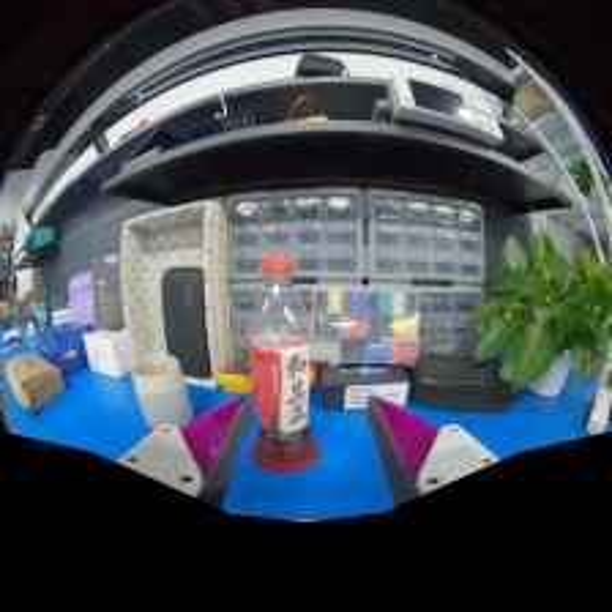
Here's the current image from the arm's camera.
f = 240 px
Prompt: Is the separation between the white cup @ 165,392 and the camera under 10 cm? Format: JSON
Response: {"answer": false}

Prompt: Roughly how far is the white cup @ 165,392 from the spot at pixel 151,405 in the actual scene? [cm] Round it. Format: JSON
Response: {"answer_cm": 4}

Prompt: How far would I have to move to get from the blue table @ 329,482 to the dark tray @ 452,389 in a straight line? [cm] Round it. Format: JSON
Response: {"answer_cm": 27}

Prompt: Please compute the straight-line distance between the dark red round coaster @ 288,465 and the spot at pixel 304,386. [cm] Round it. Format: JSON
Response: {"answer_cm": 13}

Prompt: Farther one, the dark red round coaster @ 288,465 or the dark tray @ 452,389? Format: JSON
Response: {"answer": "dark tray"}

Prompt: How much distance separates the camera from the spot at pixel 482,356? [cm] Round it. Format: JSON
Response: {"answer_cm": 33}

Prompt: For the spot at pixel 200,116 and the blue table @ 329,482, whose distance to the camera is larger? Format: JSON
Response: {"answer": "spot at pixel 200,116"}

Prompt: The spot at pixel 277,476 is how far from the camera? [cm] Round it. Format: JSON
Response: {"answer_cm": 26}

